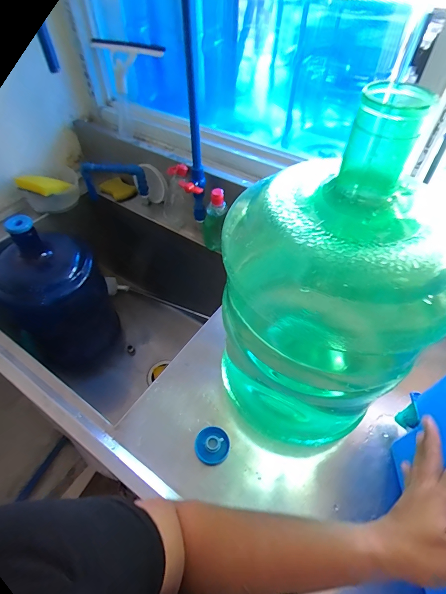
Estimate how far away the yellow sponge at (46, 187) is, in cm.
85.4
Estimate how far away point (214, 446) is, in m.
0.52
